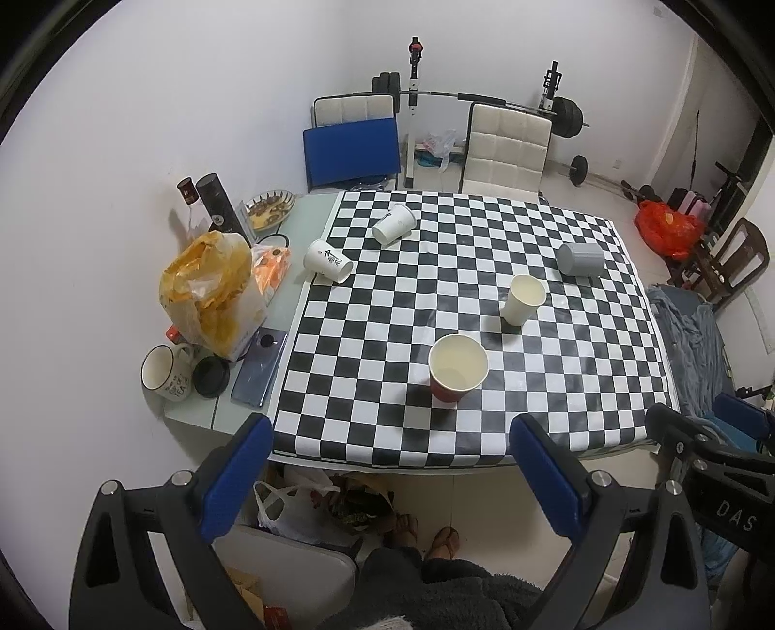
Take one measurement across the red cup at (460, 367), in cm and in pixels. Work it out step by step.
Actual span ~ 9.0 cm
Opposite edges: (429, 370), (488, 365)
Span in pixels = sqrt((488 - 429)**2 + (370 - 365)**2) = 59 px
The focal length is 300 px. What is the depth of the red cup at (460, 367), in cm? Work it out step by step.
Distance = focal length * actual span / span in pixels = 300 * 9.0 / 59 = 45.8 cm
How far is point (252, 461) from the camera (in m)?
0.093
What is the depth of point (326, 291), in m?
0.639
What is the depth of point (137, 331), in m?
0.445
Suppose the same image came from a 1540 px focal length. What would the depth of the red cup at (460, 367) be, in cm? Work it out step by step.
Distance = focal length * actual span / span in pixels = 1540 * 9.0 / 59 = 234.9 cm
